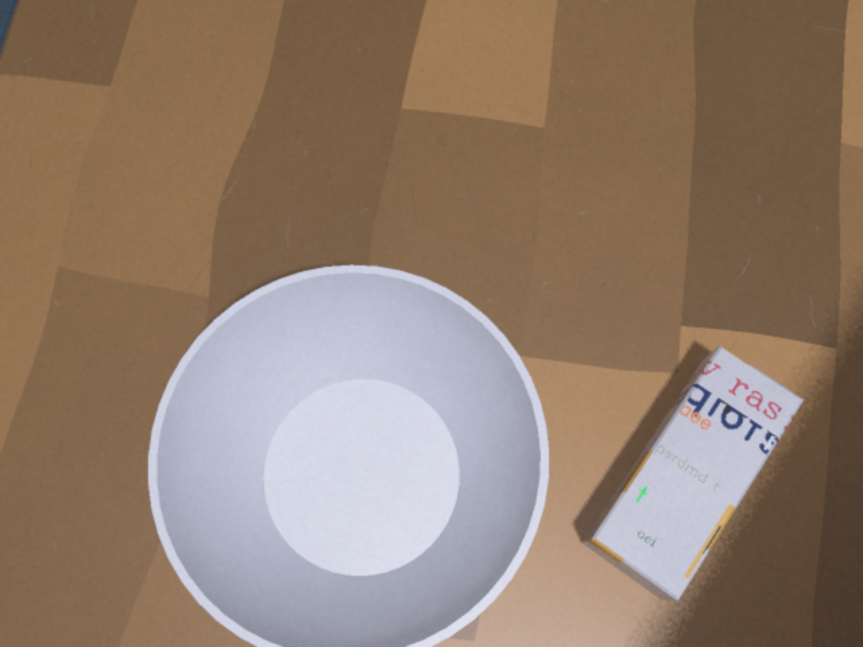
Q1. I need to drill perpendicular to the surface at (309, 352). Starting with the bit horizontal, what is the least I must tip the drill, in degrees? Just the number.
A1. 28

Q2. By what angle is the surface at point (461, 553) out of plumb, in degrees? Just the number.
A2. 28

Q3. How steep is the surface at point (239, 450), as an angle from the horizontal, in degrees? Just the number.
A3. 61

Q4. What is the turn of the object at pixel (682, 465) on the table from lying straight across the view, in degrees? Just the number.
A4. 54

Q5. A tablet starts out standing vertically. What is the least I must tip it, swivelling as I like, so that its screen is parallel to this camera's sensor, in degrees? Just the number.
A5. 74

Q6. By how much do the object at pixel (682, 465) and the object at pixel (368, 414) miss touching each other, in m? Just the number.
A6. 0.025

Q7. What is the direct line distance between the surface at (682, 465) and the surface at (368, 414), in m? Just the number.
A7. 0.094

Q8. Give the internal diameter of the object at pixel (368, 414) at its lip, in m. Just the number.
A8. 0.100

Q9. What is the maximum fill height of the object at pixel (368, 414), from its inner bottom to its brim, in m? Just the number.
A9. 0.043

